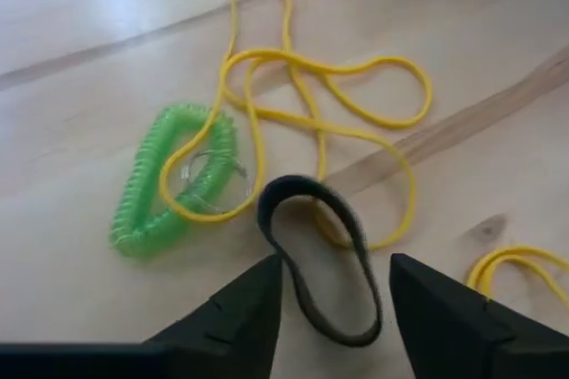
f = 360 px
2.1 cm forward along the gripper axis — would that still leave it short of the green coil @ <144, 234>?
No
You're trying to reach the green coil @ <144, 234>. Move left or right? Tell me briefly.
Left, no doubt.
